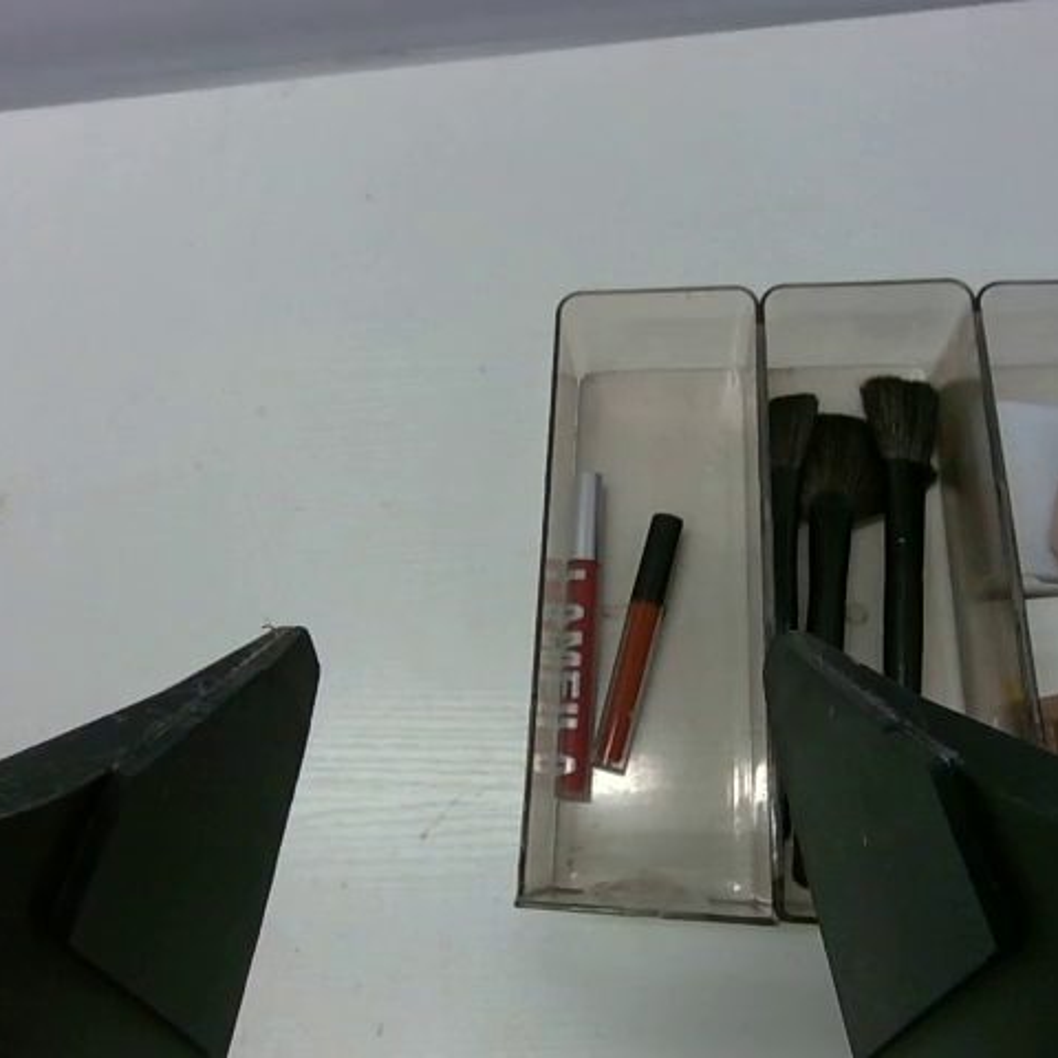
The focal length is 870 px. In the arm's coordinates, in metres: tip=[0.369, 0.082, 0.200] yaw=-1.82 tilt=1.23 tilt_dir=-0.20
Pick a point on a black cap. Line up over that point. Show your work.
Black cap: at (662, 541)
Going straight down, the gripper lands at: (610, 768)
Gap right in the image ≈ 0.024 m
Gap up in the image ≈ 0.089 m
Image right, in the arm's axes = (cos(yaw), sin(yaw)) = (cos(-1.82), sin(-1.82)) = (-0.247, -0.969)
Image up, in the arm's axes = (-sin(yaw), cos(yaw)) = (0.969, -0.247)
Move = gap right × image right + gap up × image up = 0.024 × (-0.247, -0.969) + 0.089 × (0.969, -0.247) = (0.080, -0.045) m
Goal = tip + move = (0.369, 0.082) + (0.080, -0.045) = (0.449, 0.037) m
Distance to move = √(0.080² + (-0.045)²) = 0.092 m
Already lined up (within 0.02 m)? 0.092 ≥ 0.02, so no
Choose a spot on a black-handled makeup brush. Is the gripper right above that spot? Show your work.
Black-handled makeup brush: at (902, 406)
Going straight down, the gripper lands at: (610, 768)
Gap right in the image ≈ 0.123 m
Gap up in the image ≈ 0.140 m
Image right, in the arm's axes = (cos(yaw), sin(yaw)) = (cos(-1.82), sin(-1.82)) = (-0.247, -0.969)
Image up, in the arm's axes = (-sin(yaw), cos(yaw)) = (0.969, -0.247)
Move = gap right × image right + gap up × image up = 0.123 × (-0.247, -0.969) + 0.140 × (0.969, -0.247) = (0.105, -0.154) m
Goal = tip + move = (0.369, 0.082) + (0.105, -0.154) = (0.474, -0.072) m
Distance to move = √(0.105² + (-0.154)²) = 0.186 m
Lined up (within 0.02 m)? 0.186 ≥ 0.02, so no
